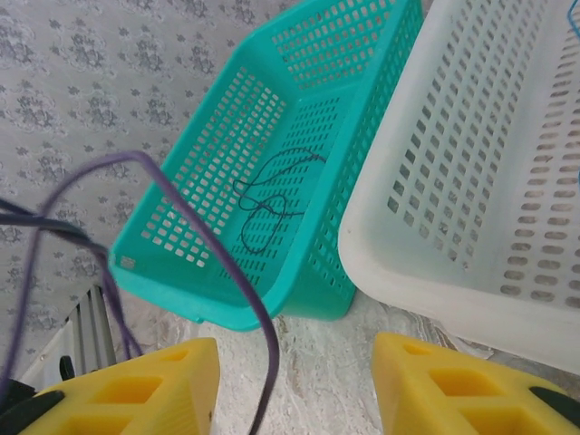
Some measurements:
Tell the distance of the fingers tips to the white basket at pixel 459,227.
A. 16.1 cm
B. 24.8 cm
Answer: A.
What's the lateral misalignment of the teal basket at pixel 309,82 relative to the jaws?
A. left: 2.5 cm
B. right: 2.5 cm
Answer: B.
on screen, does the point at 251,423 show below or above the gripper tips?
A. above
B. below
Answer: B.
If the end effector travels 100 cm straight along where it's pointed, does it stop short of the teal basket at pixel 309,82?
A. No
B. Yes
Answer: A.
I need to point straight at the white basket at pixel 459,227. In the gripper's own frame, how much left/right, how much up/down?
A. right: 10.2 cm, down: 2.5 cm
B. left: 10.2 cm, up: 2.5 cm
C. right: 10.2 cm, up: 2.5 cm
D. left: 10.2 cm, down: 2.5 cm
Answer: A.
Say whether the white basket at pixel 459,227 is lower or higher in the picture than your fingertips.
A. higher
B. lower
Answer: A.
